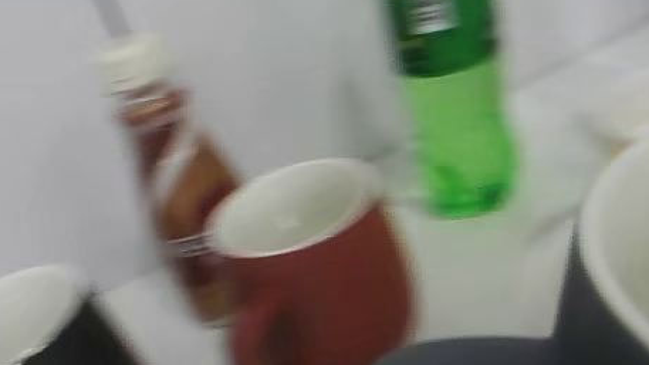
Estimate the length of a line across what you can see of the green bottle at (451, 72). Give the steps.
Real size ≈ 5.0 cm
Edges: (404, 80), (498, 65)
Size in pixels = √((498 - 404)² + (80 - 65)²) = 95 px
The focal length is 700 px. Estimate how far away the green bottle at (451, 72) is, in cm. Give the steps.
Distance from the camera = focal length × real size / size in pixels = 700 × 5.0 / 95 = 36.8 cm
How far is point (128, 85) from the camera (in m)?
0.333
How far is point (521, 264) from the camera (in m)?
0.368
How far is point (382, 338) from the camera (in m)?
0.317
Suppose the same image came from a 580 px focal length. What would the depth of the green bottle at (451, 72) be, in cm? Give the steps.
Distance from the camera = focal length × real size / size in pixels = 580 × 5.0 / 95 = 30.5 cm
